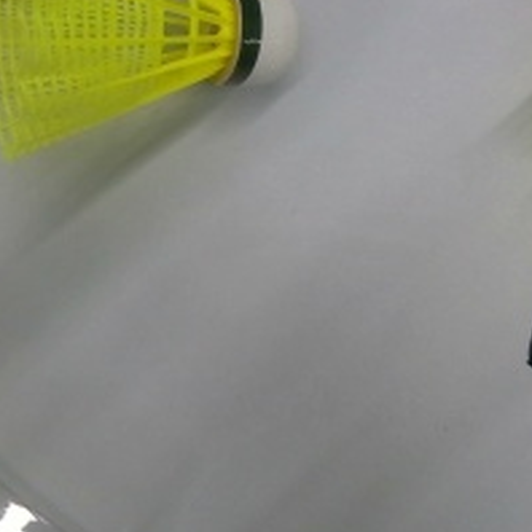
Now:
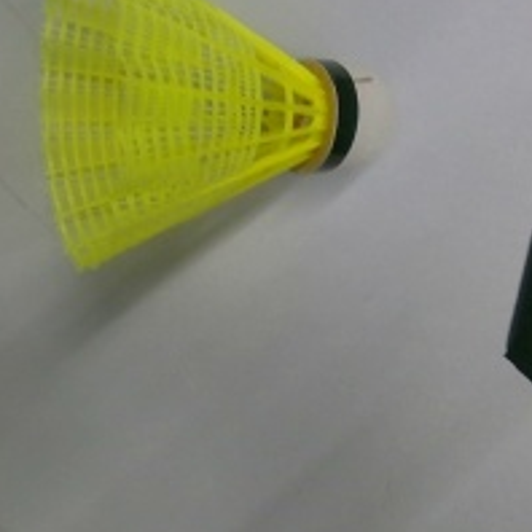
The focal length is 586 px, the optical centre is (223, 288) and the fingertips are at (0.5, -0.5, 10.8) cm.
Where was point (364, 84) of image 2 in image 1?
out of view
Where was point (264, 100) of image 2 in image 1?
[165, 2]
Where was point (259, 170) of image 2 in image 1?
[170, 73]
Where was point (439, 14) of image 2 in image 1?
out of view
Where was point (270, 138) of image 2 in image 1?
[174, 40]
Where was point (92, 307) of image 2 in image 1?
[40, 215]
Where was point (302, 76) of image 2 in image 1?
out of view
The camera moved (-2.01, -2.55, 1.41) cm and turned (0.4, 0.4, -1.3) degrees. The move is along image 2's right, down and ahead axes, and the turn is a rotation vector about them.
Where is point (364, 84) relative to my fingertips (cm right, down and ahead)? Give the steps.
Same point in image 1: out of view, so can't triangulate
Depth ≈ 14.4 cm
Right of the camera = (x - centre x) · depth / focal length = (364 - 223) · 14.4 / 586 = 3.5 cm
Down from the camera = (y - centre y) · depth / focal length = (84 - 288) · 14.4 / 586 = -5.0 cm
From the fingertips = (right, down, depth) - fingertips = (3.5, -5.0, 14.4) - (0.5, -0.5, 10.8) = (3.0, -4.5, 3.6) cm
Between the fingers? no
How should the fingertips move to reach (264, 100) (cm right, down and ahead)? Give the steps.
Same point in image 1: (165, 2)
Lens distortion: small
With the camera's turn undone = (165, 2) rotated by (-0.4, -0.4, 1.3) degrees = (168, 6)
Disparity in x = 168 - 264 = -96 px
Pixels from centre = 168 - 223 = -55 px
Depth = (focal length · move right - pixels from centre · move ahead) / disparity = (586 · (-2.01) - (-55) · 1.41) / (-96) = (-1177.86 - (-77.55)) / (-96) = -1100.31 / (-96) = 11.5 cm
Right of the camera = (x - centre x) · depth / focal length = (264 - 223) · 11.5 / 586 = 0.8 cm
Down from the camera = (y - centre y) · depth / focal length = (100 - 288) · 11.5 / 586 = -3.7 cm
From the fingertips = (right, down, depth) - fingertips = (0.8, -3.7, 11.5) - (0.5, -0.5, 10.8) = (0.3, -3.2, 0.7) cm
Between the fingers? no
